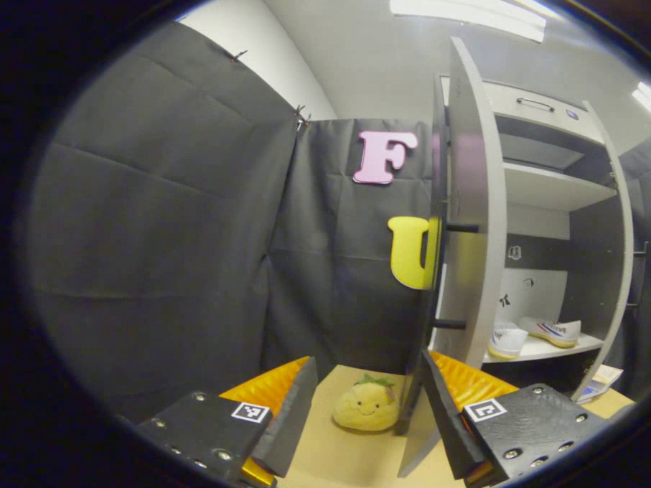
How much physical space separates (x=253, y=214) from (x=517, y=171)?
3.366ft

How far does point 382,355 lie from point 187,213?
3.613ft

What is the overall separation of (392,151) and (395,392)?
48.42 inches

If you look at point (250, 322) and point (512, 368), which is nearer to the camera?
point (512, 368)

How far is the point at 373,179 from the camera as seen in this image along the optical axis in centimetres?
108.1

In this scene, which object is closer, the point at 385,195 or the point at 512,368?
the point at 512,368

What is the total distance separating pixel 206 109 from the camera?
0.650 m

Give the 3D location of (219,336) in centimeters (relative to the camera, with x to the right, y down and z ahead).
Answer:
(-46.7, 43.6, 82.8)

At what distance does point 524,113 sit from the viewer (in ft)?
1.156

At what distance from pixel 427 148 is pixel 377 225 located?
53.9 centimetres

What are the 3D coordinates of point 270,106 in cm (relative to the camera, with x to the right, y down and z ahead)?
(-32.6, -80.3, 97.9)

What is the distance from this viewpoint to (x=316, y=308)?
1.105m

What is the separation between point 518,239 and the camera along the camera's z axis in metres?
0.542

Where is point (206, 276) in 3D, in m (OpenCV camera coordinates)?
(-0.462, 0.139, 0.791)

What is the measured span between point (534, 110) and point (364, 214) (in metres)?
0.885

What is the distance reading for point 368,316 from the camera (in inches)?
40.30

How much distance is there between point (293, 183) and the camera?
46.18 inches

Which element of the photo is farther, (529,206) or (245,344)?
(245,344)

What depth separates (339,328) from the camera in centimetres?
106.7

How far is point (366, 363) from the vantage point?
3.336ft

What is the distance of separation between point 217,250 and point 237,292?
9.38 inches
